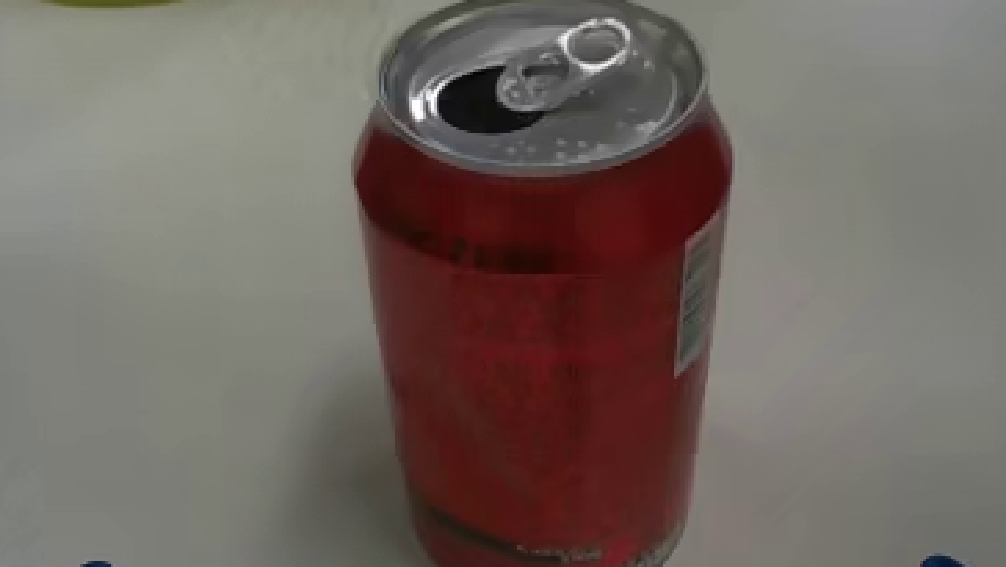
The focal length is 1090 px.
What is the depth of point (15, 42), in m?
0.443
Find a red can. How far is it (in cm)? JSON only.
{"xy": [545, 225], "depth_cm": 16.7}
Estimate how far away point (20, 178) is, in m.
0.374
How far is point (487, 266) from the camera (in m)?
0.169
